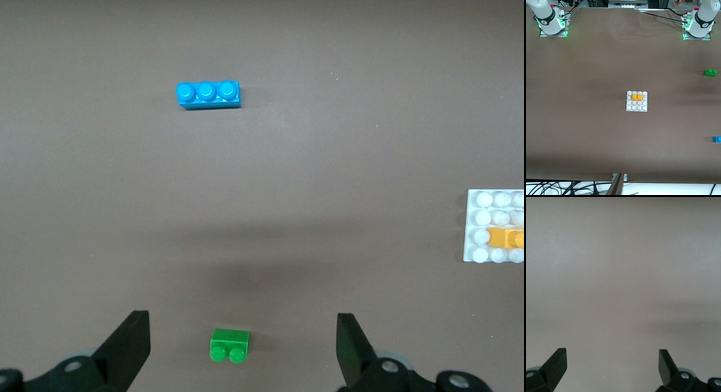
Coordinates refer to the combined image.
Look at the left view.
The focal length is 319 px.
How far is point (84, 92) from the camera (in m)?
0.518
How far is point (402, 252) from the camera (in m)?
0.548
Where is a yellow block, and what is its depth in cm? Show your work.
Location: (508, 238)
Edges: (505, 228), (505, 248)
Size in the image = 248 - 228 = 20 px
Actual size ~ 3.5 cm
Depth = focal length * actual size / size in the image = 319 * 3.5 / 20 = 55.8 cm
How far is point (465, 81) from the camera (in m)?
0.517
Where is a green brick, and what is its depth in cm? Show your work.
Location: (230, 345)
Edges: (209, 344), (248, 347)
Size in the image = sqrt((248 - 209)**2 + (347 - 344)**2) = 39 px
Actual size ~ 6.5 cm
Depth = focal length * actual size / size in the image = 319 * 6.5 / 39 = 53.2 cm
